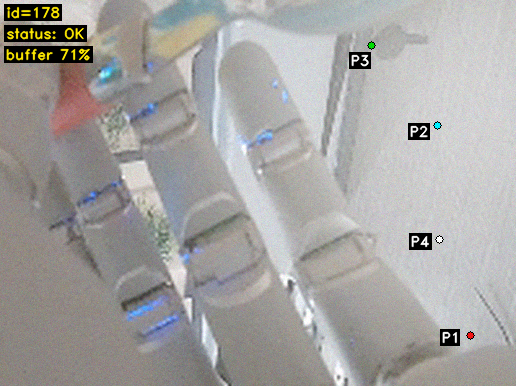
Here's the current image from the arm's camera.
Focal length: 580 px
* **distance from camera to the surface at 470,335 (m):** 1.9
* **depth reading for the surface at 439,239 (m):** 2.0
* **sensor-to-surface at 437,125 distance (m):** 1.9
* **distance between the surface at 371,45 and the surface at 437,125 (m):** 0.3
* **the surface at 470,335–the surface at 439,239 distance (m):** 0.3
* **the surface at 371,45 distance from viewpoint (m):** 2.0
